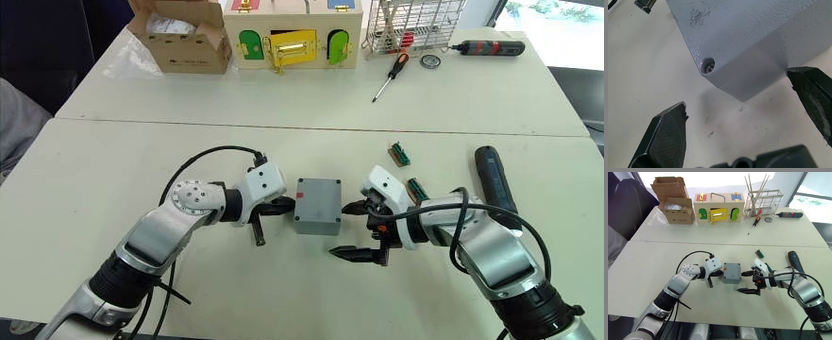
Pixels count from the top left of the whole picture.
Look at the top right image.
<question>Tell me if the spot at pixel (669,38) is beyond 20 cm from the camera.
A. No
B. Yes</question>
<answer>A.</answer>
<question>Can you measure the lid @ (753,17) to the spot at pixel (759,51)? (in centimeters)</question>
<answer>1.5 cm</answer>
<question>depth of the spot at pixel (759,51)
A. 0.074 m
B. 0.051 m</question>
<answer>A.</answer>
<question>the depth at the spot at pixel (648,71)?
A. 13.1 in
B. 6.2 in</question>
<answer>B.</answer>
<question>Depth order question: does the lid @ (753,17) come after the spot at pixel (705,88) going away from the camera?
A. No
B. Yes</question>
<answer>A.</answer>
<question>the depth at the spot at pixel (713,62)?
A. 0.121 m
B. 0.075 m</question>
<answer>B.</answer>
